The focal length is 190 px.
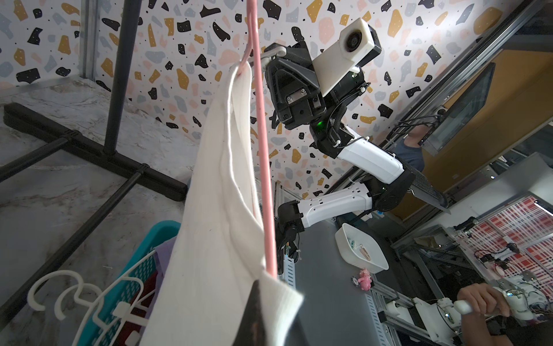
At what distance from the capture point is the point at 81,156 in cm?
45.3

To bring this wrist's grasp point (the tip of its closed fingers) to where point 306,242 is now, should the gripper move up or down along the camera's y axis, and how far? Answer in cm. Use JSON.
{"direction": "down", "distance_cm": 17.1}

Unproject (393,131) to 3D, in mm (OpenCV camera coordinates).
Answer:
(451, -170, 725)

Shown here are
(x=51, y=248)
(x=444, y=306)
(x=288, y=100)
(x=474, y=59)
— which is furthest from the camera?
(x=444, y=306)

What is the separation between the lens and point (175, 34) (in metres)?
0.61

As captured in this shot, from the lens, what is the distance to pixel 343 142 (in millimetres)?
413

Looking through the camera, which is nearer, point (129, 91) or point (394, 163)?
point (394, 163)

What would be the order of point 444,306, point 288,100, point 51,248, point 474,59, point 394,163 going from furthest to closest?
point 444,306 → point 474,59 → point 394,163 → point 51,248 → point 288,100

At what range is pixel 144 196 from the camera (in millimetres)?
489

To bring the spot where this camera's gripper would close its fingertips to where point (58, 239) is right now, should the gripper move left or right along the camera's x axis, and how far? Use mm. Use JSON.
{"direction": "left", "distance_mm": 381}

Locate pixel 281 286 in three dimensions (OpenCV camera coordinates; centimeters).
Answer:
(0.3, 3.8, 7.3)

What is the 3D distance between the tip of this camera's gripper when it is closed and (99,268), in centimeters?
41.5

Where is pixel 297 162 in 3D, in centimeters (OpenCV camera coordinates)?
(10.8, -7.4, 85.1)

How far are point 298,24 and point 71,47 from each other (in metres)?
0.68

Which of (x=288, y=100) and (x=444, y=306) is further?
(x=444, y=306)

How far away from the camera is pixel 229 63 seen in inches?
25.73

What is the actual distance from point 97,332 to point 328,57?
0.44m

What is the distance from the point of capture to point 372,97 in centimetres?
68.6

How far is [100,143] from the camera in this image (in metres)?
0.51

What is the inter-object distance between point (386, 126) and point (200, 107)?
2.316 ft

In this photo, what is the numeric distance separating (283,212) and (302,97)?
367mm

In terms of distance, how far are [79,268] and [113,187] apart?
18.1cm

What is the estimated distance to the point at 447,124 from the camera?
57.0 cm

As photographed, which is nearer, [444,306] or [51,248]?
[51,248]

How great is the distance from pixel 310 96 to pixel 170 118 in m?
0.67

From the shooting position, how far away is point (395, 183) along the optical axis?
0.50 m

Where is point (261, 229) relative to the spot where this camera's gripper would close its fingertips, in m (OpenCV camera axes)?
(-0.007, -0.024, 0.017)
